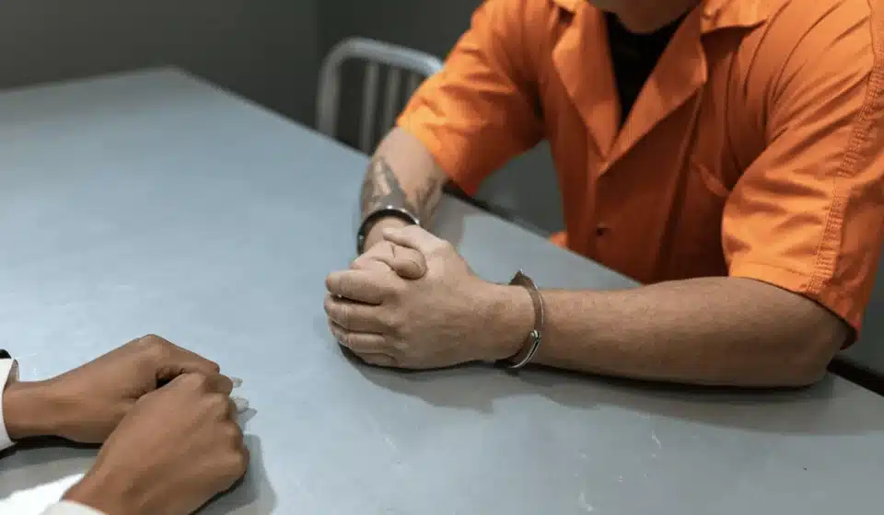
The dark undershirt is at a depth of 1068 mm.
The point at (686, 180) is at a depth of 1049 mm.
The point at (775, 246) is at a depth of 888 mm.
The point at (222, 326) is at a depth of 933 mm.
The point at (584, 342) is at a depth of 881 mm.
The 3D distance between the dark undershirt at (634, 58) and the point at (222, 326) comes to 438 mm.
